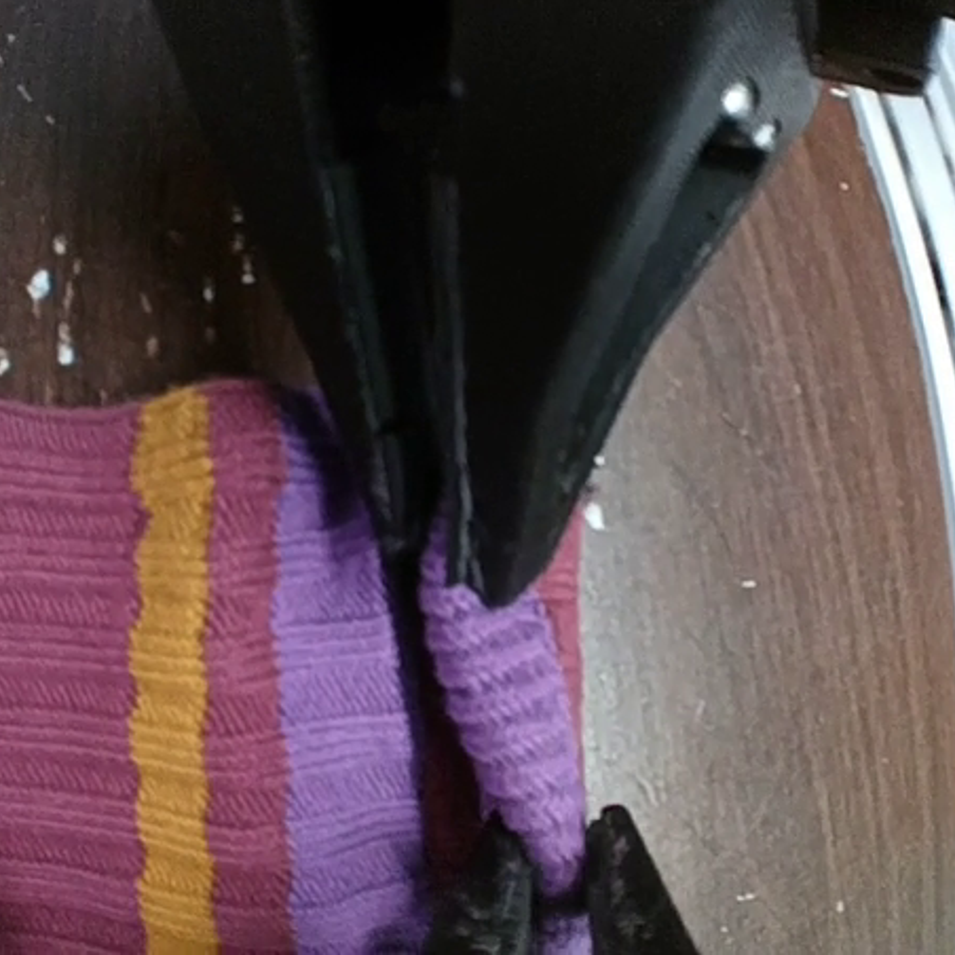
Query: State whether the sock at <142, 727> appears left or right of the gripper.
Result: Left
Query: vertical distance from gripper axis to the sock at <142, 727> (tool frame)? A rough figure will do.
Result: Up 3 centimetres
